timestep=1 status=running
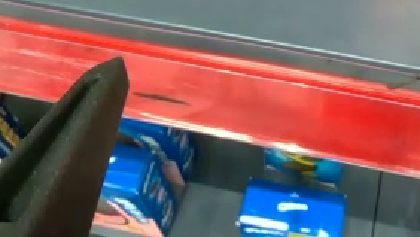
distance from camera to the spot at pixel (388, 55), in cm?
~20.8 centimeters
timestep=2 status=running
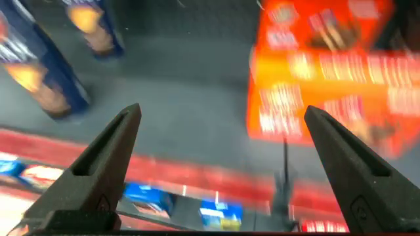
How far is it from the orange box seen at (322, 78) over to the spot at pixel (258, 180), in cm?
~13.3 centimeters
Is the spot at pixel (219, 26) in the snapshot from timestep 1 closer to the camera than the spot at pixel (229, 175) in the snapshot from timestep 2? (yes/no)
yes
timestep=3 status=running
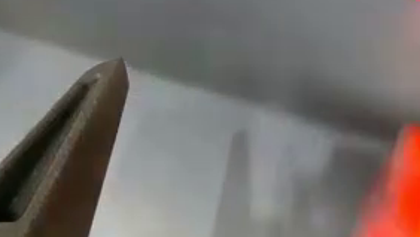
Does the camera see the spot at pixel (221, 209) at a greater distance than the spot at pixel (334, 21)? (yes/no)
no
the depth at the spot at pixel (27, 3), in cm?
~36.7 centimeters
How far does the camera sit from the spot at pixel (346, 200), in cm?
~28.2 centimeters
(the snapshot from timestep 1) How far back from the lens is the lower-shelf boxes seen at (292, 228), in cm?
~49.1 centimeters
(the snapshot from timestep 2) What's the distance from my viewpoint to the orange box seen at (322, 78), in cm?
~20.9 centimeters
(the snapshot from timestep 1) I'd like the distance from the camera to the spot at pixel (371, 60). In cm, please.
~20.8 centimeters
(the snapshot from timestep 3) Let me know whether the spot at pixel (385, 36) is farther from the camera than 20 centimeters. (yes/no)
yes
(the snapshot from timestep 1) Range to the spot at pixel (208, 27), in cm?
~22.8 centimeters
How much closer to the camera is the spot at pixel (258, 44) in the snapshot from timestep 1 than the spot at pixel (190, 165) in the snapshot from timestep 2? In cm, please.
5.5 centimeters
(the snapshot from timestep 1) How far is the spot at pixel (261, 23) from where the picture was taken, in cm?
~22.6 centimeters
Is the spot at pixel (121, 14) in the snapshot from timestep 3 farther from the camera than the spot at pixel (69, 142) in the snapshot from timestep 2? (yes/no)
yes
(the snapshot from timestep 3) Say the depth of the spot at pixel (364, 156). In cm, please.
~29.4 centimeters
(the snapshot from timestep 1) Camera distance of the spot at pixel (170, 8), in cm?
~23.7 centimeters
